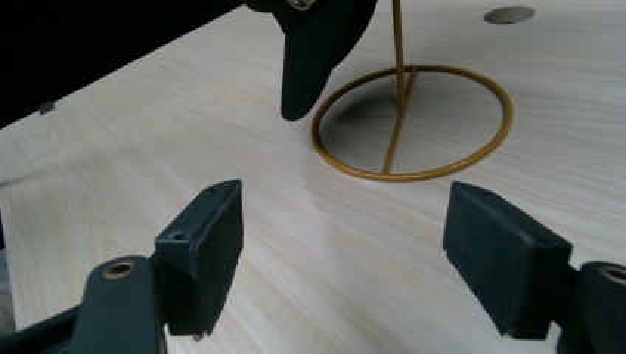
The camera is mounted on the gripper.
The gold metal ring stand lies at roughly 32 centimeters from the camera.
